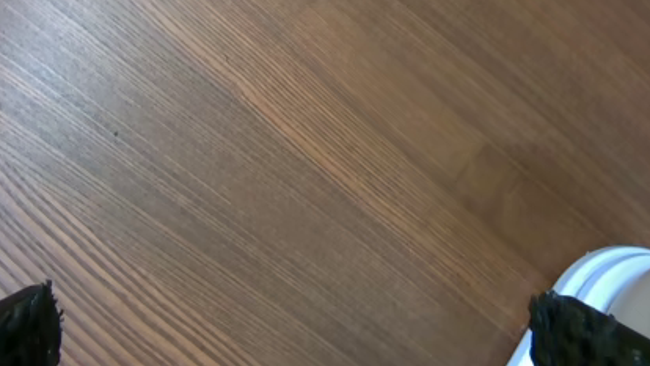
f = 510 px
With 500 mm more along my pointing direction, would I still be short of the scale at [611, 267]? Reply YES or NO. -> NO
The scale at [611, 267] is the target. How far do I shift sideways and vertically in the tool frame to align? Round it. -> You'd move 21 cm right and 16 cm down.
